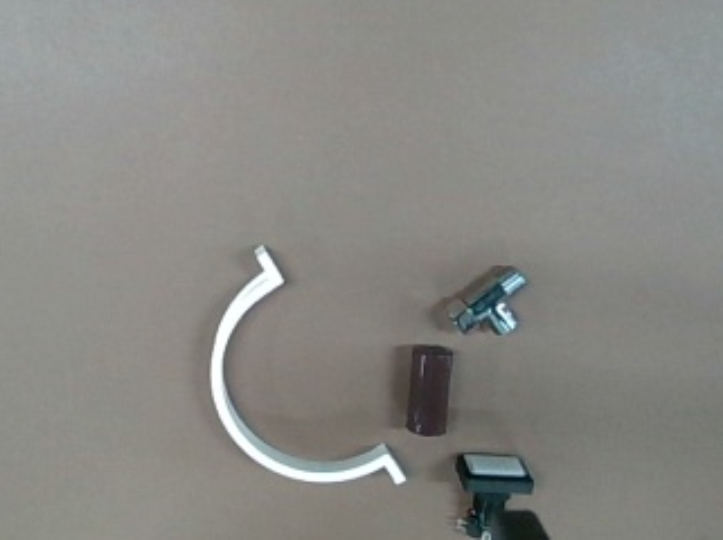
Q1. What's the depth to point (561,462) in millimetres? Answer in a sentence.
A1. The camera is separated from point (561,462) by 682 mm.

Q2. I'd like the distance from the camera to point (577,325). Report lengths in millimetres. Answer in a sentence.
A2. Seen from the camera, point (577,325) lies at a depth of 665 mm.

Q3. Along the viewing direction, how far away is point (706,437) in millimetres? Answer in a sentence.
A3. Judging by eye, point (706,437) is 693 mm from the camera.

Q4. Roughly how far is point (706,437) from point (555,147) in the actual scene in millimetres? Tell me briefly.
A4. Straight-line distance, point (706,437) to point (555,147): 254 mm.

